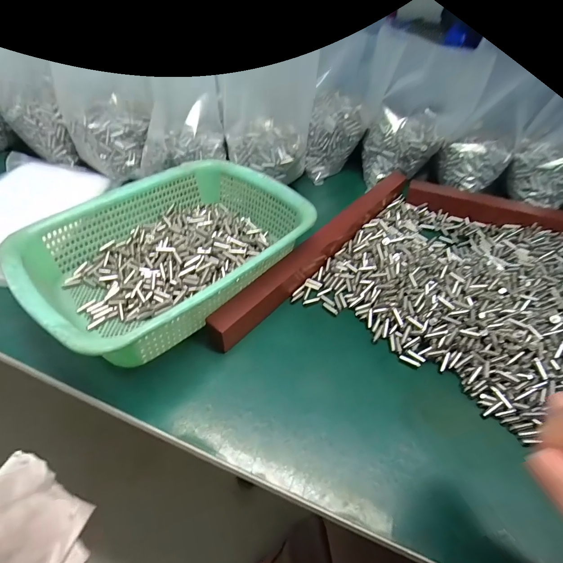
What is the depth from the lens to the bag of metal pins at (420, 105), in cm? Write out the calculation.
Opposite edges: (400, 29), (368, 189)
Actual span across the view ≈ 26.0 cm
Apparent span = √((400 − 368)² + (189 − 29)²) = 163 px
Focal length ≈ 340 px
Distance from the camera = focal length × actual span ÷ apparent span = 340 × 26.0 ÷ 163 = 54.2 cm
